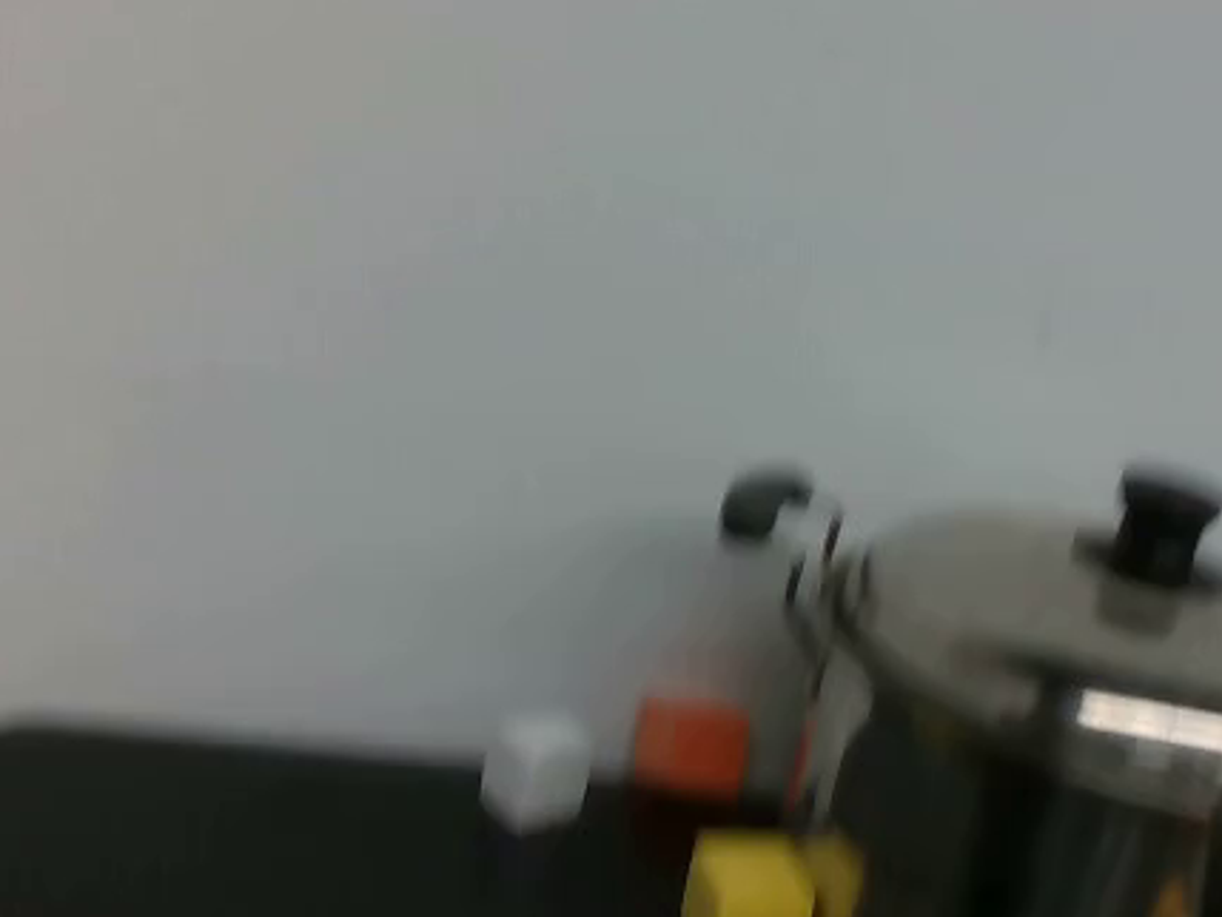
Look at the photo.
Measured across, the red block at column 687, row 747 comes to 0.050 meters.
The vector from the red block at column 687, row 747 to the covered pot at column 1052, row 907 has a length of 0.226 meters.
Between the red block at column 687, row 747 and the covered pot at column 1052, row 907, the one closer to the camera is the covered pot.
